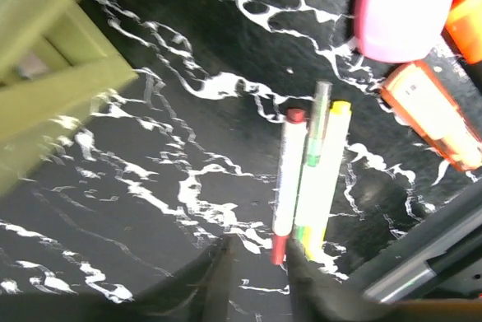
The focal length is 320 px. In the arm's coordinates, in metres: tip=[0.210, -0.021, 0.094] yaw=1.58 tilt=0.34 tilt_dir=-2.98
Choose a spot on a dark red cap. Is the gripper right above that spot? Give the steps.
Dark red cap: pixel (278, 240)
Spot straight below the gripper: (268, 165)
Error right in the image: about 0.009 m
Error up in the image: about -0.062 m
Image right, in the arm's axes = (cos(yaw), sin(yaw)) = (cos(1.58), sin(1.58)) = (-0.009, 1.000)
Image up, in the arm's axes = (-sin(yaw), cos(yaw)) = (-1.000, -0.009)
Move = error right * image right + error up * image up = 0.009 * (-0.009, 1.000) + (-0.062) * (-1.000, -0.009) = (0.062, 0.010) m
Target = tip + move = (0.210, -0.021) + (0.062, 0.010) = (0.272, -0.011) m
Distance to move = sqrt(0.062^2 + 0.010^2) = 0.063 m
Lined up (within 0.02 m)? 0.063 >= 0.02, so no
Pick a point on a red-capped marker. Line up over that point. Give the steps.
Red-capped marker: pixel (294, 125)
Spot straight below the gripper: (268, 165)
Error right in the image: about 0.016 m
Error up in the image: about 0.032 m
Image right, in the arm's axes = (cos(yaw), sin(yaw)) = (cos(1.58), sin(1.58)) = (-0.009, 1.000)
Image up, in the arm's axes = (-sin(yaw), cos(yaw)) = (-1.000, -0.009)
Move = error right * image right + error up * image up = 0.016 * (-0.009, 1.000) + 0.032 * (-1.000, -0.009) = (-0.032, 0.016) m
Target = tip + move = (0.210, -0.021) + (-0.032, 0.016) = (0.178, -0.005) m
Distance to move = sqrt((-0.032)^2 + 0.016^2) = 0.036 m
Already lined up (within 0.02 m)? 0.036 >= 0.02, so no
